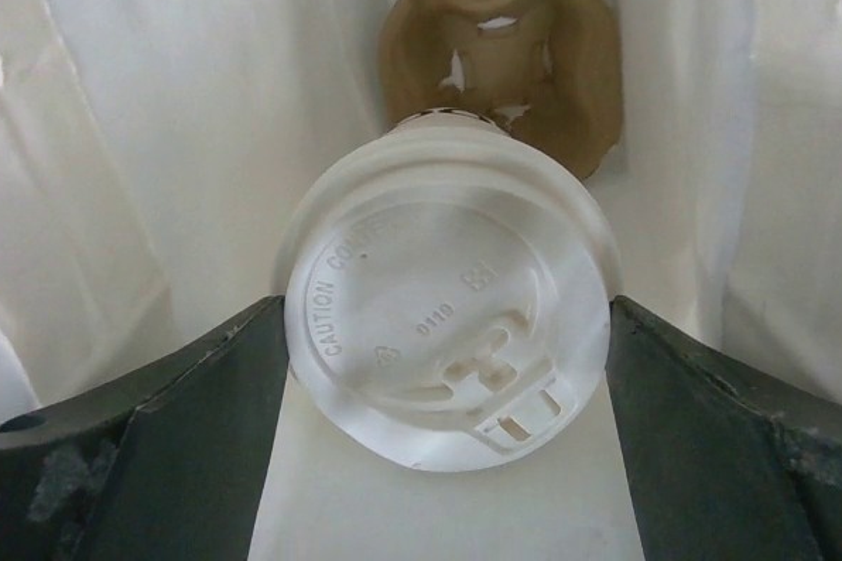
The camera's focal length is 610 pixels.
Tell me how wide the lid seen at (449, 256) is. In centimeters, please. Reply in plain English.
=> The lid seen at (449, 256) is roughly 7.8 cm across.
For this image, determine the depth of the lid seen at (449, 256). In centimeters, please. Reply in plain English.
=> Measured from the camera, the lid seen at (449, 256) is 13.2 cm away.
